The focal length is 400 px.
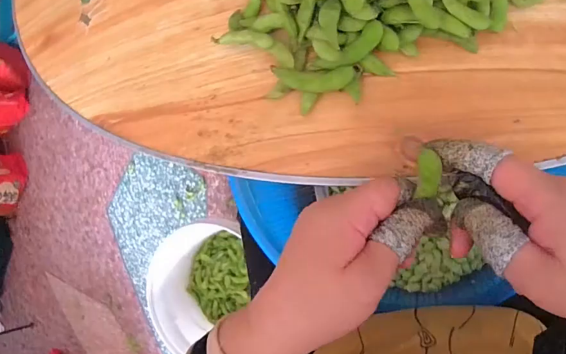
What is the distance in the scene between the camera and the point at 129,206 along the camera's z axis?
4.119 feet

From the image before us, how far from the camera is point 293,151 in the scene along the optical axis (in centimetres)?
28.6

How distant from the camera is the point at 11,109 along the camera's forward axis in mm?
1398

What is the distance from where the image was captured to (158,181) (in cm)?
123.2

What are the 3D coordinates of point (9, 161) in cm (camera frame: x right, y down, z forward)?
(-120.1, -10.6, 142.7)

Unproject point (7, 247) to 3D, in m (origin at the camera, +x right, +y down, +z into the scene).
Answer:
(-1.285, 0.270, 1.479)

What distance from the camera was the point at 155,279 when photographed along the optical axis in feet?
2.565

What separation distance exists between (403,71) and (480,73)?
0.178 feet

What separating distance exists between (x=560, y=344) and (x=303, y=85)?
0.250 metres

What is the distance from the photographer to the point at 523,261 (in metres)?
0.165

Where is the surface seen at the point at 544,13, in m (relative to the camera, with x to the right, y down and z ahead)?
(0.187, -0.130, 0.230)

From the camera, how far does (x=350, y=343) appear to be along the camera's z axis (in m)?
0.345

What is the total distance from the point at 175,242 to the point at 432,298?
22.28 inches

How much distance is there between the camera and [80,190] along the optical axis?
1.344 meters

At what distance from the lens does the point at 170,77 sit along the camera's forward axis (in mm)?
327
